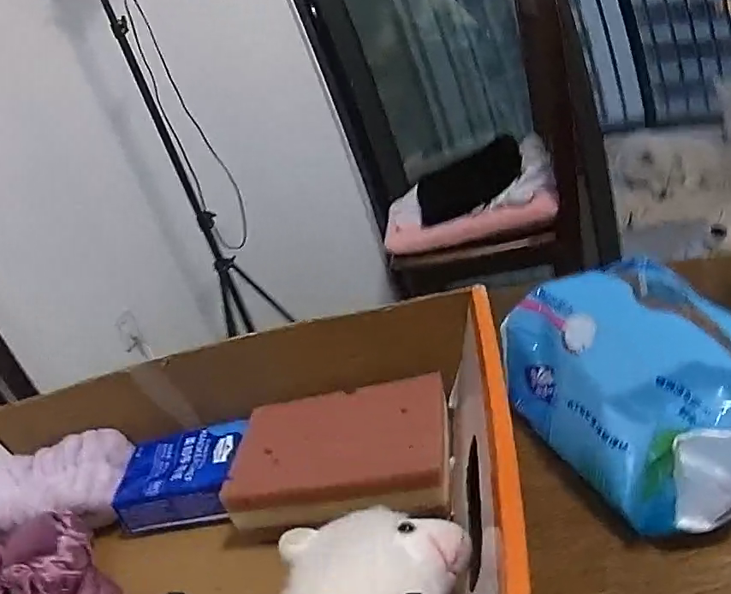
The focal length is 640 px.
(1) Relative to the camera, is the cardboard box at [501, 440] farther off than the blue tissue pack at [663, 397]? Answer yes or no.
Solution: No
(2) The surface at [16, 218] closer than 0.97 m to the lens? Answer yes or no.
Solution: No
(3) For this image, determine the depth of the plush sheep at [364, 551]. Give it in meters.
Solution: Roughly 0.19 m from the viewpoint.
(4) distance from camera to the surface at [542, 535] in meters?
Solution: Depth: 0.24 m.
